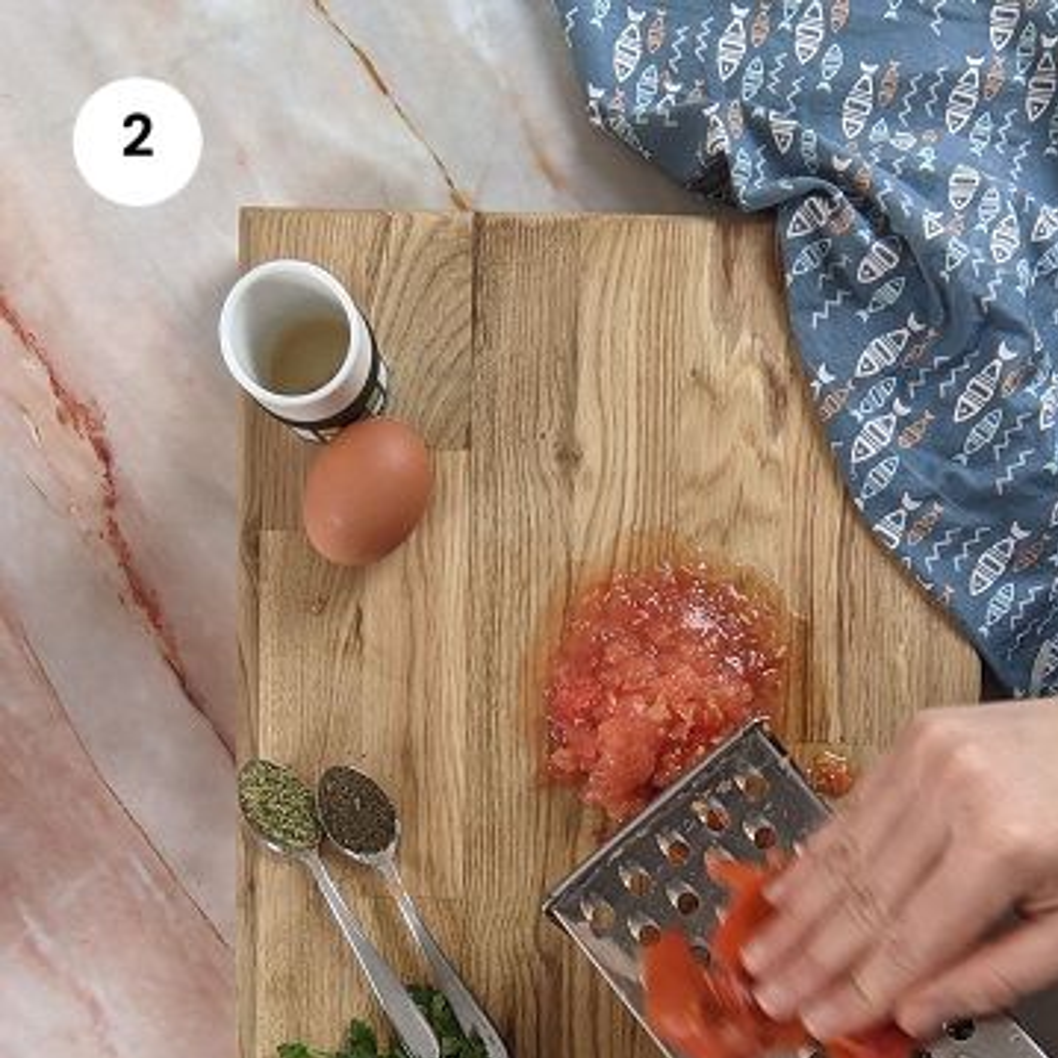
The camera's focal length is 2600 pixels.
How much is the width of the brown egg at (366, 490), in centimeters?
4.3 centimetres
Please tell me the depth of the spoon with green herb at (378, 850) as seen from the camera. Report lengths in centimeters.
96.8 centimetres
